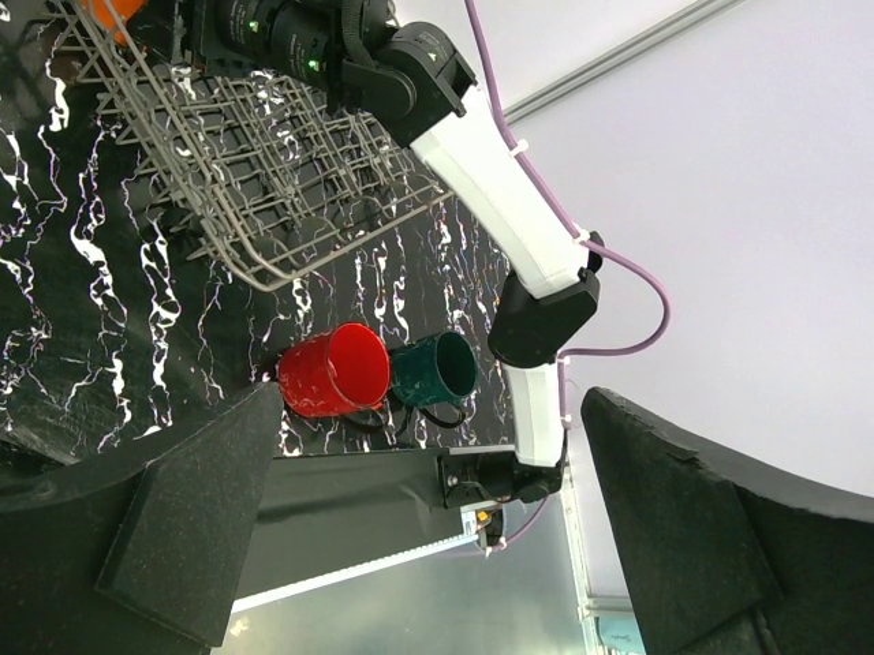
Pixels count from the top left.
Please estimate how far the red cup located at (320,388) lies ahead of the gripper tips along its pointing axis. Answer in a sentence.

The approach depth from the fingertips to the red cup located at (320,388) is about 21.1 centimetres.

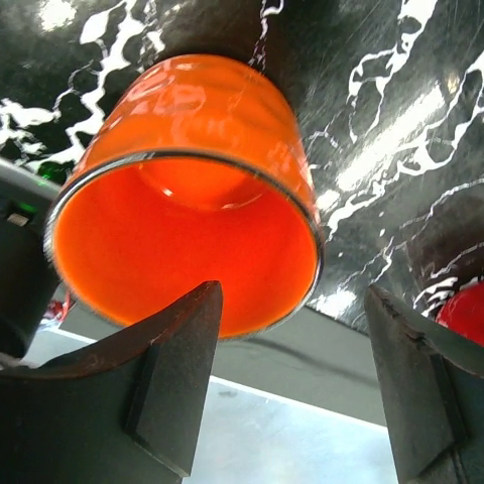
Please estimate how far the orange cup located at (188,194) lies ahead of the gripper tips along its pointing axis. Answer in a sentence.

The approach depth from the fingertips to the orange cup located at (188,194) is about 6.9 centimetres.

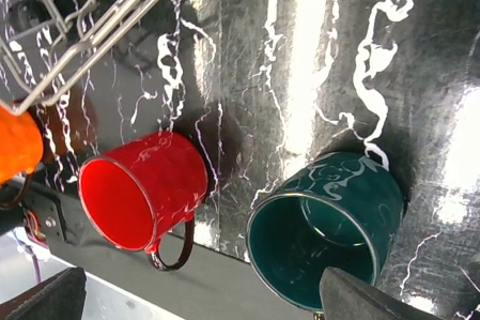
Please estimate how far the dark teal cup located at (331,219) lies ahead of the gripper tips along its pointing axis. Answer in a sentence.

The approach depth from the fingertips to the dark teal cup located at (331,219) is about 13.3 centimetres.

